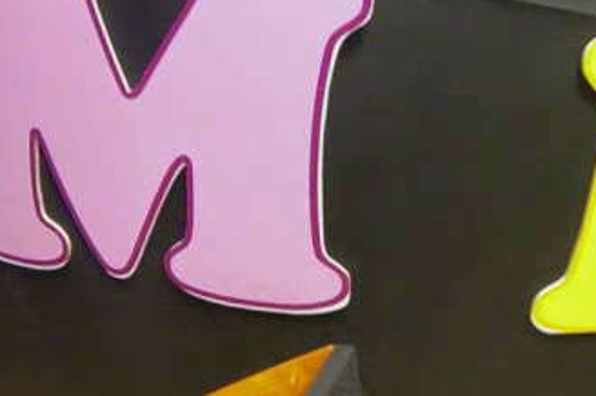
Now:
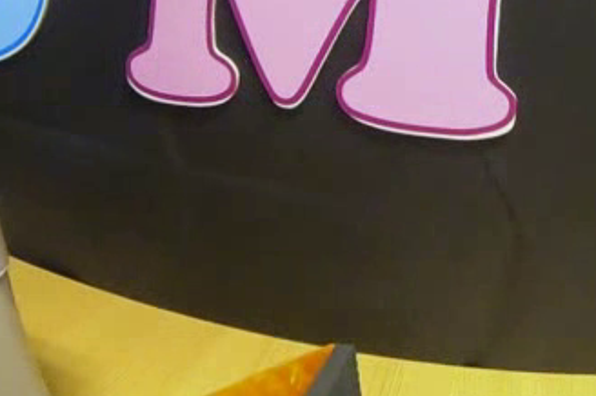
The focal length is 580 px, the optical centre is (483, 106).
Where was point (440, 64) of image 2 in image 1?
[265, 241]
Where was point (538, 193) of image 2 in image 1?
[385, 359]
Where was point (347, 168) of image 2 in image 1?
[188, 337]
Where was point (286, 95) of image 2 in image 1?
[116, 266]
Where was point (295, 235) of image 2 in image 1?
[149, 394]
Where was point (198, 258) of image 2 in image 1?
out of view
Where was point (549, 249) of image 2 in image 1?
out of view
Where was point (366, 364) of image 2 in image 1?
out of view
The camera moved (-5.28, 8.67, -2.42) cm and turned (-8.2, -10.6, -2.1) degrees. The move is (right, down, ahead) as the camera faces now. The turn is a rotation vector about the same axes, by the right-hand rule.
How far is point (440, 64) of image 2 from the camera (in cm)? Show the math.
Match in image 1: (265, 241)
Lens distortion: too large to triangulate
Depth by eye ≈ 45.8 cm
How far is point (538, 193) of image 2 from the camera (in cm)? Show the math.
Match in image 1: (385, 359)
Lens distortion: too large to triangulate
Depth by eye ≈ 50.2 cm
